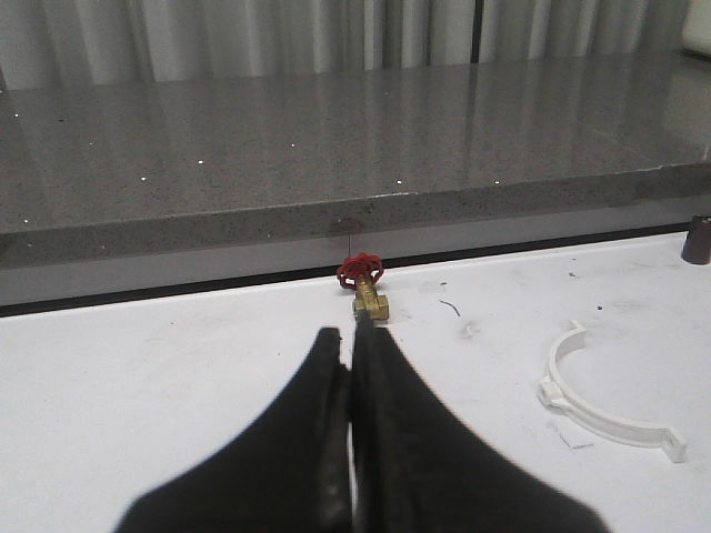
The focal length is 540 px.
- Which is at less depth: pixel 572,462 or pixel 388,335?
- Pixel 388,335
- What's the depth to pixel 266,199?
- About 595 millimeters
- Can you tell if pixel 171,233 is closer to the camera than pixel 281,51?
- Yes
